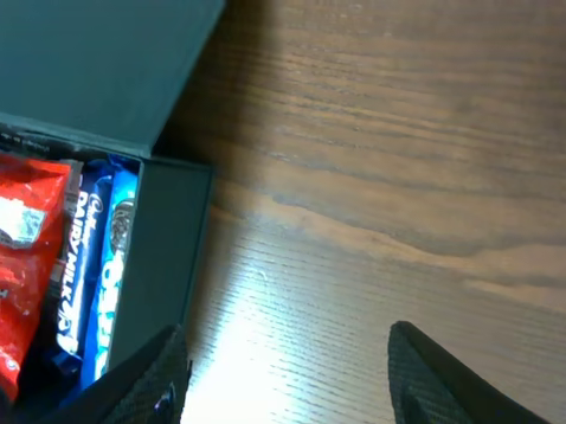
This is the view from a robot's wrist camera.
The blue packet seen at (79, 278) is the target; the vertical direction the lid needs to travel in the image is down.
The direction the blue packet must move sideways to be horizontally centred in the image is right.
